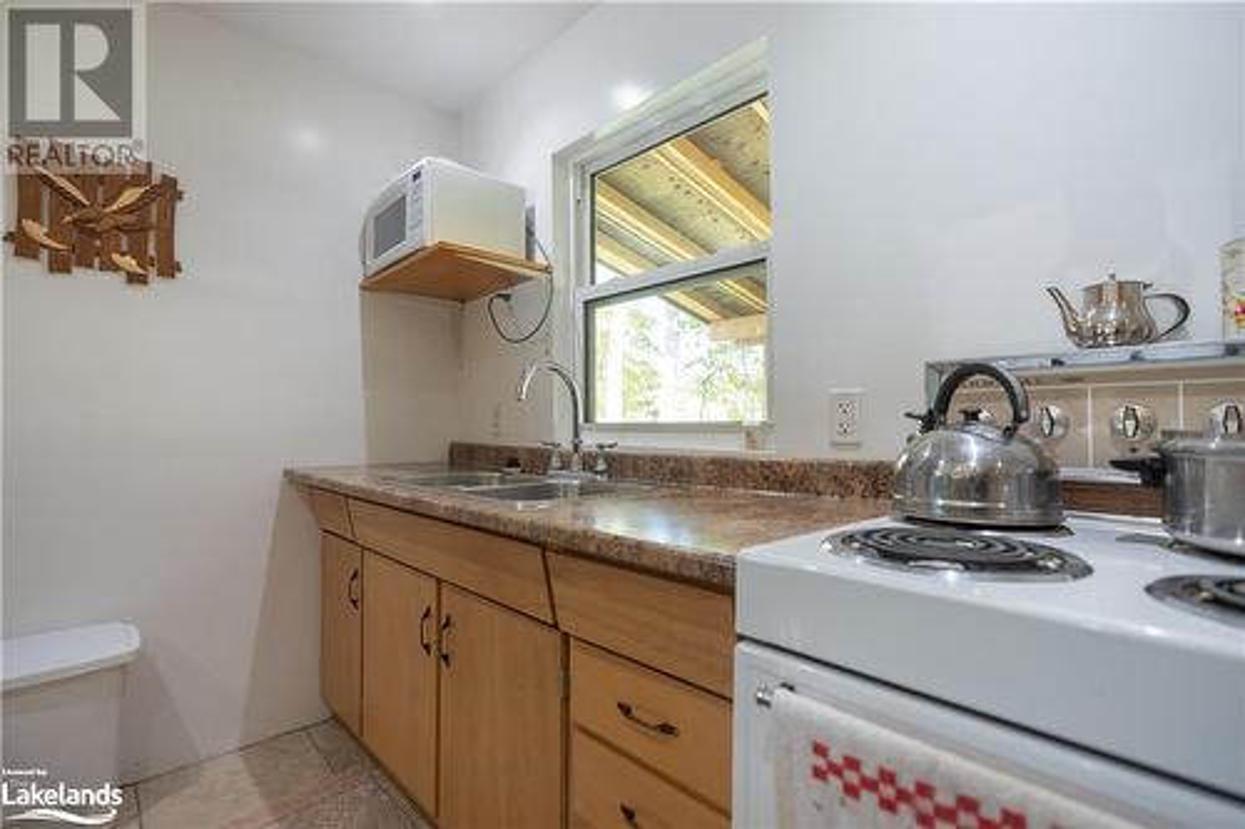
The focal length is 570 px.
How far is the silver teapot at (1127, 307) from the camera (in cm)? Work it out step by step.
Edges: (1058, 313), (1189, 302)
Actual size ≈ 20.9 cm
Size in pixels = √((1189 - 1058)² + (313 - 302)²) = 131 px
Depth = focal length × actual size / size in pixels = 570 × 20.9 / 131 = 90.9 cm
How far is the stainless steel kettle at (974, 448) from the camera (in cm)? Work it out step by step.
Edges: (893, 473), (1059, 473)
Actual size ≈ 24.9 cm
Size in pixels = 1059 - 893 = 166 px
Depth = focal length × actual size / size in pixels = 570 × 24.9 / 166 = 85.5 cm
